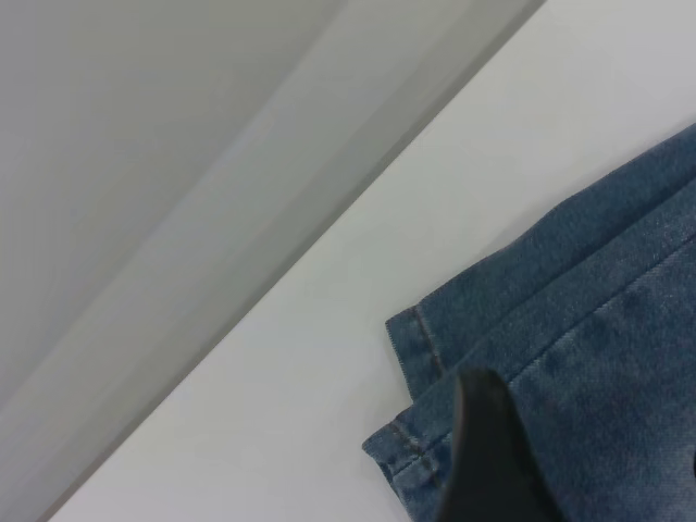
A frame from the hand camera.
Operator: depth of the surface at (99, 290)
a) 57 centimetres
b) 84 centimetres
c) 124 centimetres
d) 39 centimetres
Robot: d
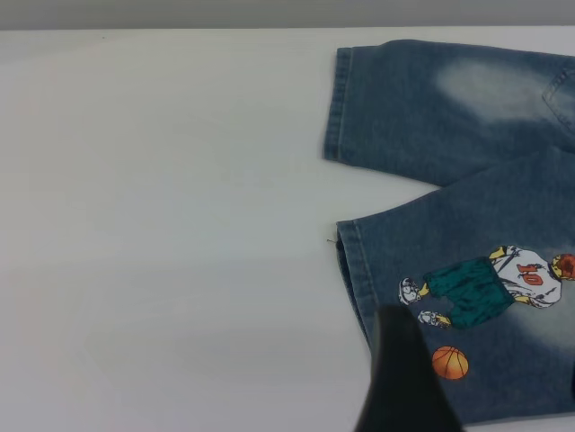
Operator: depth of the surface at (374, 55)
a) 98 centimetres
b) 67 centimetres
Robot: b
